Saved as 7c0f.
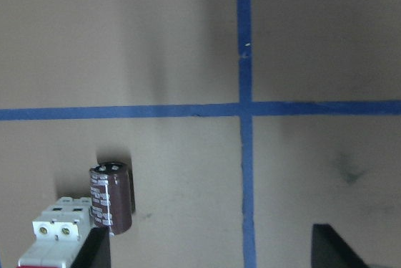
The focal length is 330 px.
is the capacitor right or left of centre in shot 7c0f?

Left.

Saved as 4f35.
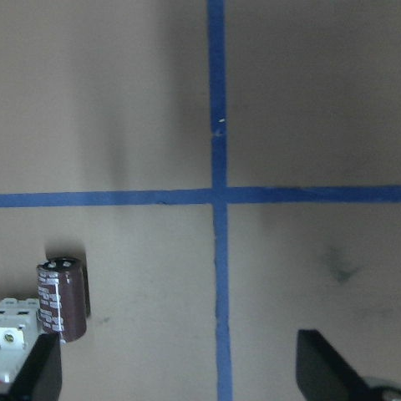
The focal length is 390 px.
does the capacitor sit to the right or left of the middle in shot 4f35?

Left.

